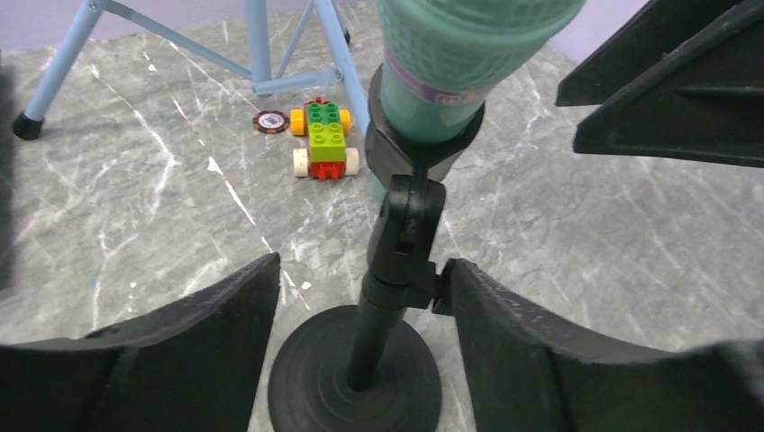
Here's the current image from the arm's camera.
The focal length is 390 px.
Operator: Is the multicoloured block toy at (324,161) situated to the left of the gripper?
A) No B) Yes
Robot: B)
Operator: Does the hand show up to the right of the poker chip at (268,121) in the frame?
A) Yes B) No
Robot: A)
